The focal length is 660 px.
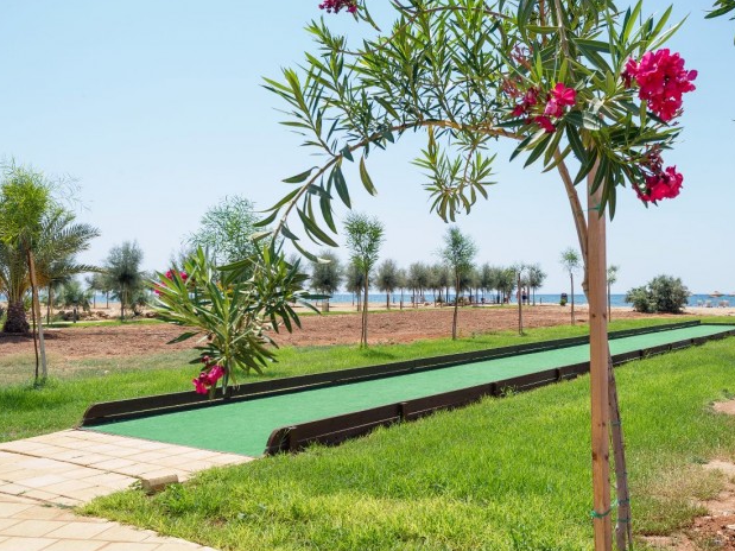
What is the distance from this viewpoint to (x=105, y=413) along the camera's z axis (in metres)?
9.09

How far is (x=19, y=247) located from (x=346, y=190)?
53.8 feet

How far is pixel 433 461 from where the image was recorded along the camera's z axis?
627 cm

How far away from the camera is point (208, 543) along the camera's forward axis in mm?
4576

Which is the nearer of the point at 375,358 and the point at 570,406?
the point at 570,406

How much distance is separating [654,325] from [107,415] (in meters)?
23.6

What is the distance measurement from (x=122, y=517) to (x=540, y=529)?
3113mm

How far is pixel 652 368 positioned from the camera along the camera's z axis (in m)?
13.4

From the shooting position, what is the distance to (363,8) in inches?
131

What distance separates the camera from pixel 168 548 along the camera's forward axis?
4.48 meters

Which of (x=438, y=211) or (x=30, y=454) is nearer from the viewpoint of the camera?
(x=438, y=211)

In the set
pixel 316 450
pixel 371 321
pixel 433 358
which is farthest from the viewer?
pixel 371 321

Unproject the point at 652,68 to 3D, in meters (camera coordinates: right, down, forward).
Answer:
(0.84, -0.61, 1.96)

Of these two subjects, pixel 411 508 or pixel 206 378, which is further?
pixel 411 508

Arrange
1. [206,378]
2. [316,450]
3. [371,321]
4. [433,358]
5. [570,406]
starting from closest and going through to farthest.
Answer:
[206,378] < [316,450] < [570,406] < [433,358] < [371,321]

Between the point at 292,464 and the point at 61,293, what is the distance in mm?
59964

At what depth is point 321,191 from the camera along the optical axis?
266 centimetres

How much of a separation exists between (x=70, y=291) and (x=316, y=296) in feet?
221

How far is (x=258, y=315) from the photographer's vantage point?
2514 millimetres

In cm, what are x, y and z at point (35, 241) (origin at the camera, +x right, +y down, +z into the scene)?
(-727, -74, 1452)

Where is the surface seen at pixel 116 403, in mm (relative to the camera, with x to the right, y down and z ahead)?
(-3513, 1790, 9301)

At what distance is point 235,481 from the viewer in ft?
19.1

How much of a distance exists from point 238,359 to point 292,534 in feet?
8.60
